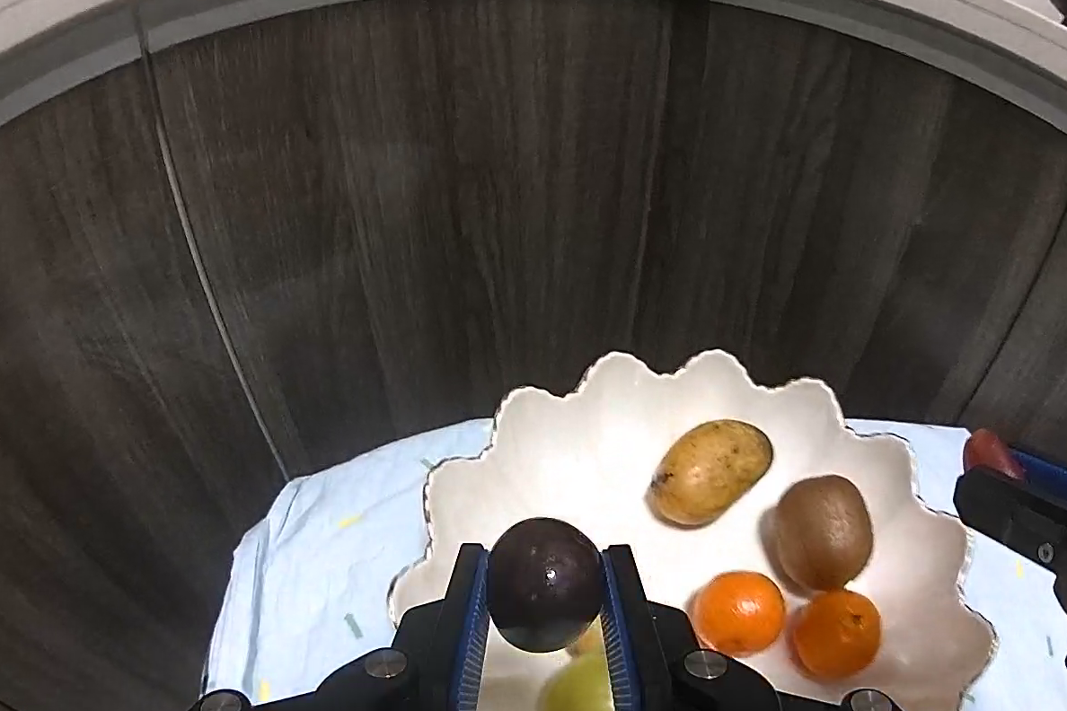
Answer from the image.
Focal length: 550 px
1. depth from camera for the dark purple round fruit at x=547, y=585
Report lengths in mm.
103 millimetres
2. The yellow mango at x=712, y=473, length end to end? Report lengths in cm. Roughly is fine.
8 centimetres
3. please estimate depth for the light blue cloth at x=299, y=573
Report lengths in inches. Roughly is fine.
11 inches
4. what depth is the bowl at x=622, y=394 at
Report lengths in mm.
308 millimetres
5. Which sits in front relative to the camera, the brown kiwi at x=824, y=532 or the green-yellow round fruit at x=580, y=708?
the green-yellow round fruit
